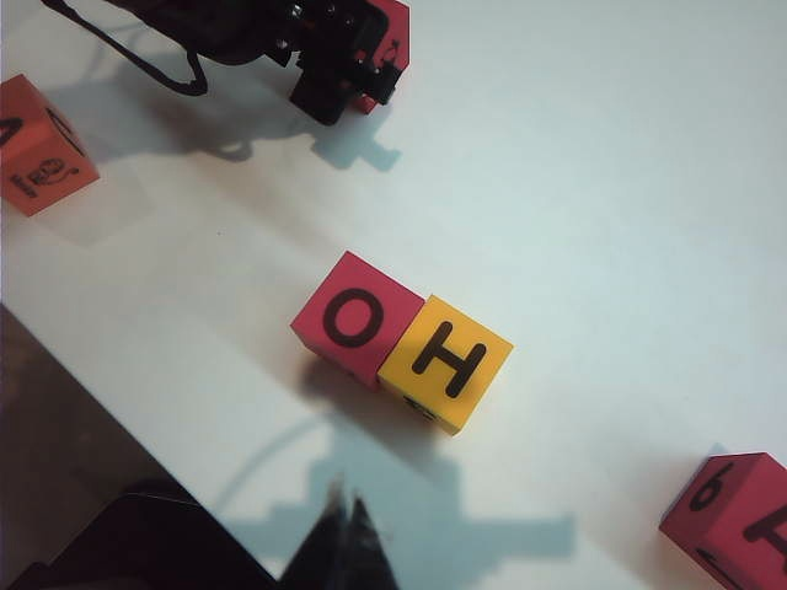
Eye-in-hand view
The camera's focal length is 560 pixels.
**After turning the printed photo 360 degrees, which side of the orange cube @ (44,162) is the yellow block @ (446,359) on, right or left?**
right

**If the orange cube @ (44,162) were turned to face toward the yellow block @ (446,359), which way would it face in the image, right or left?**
right

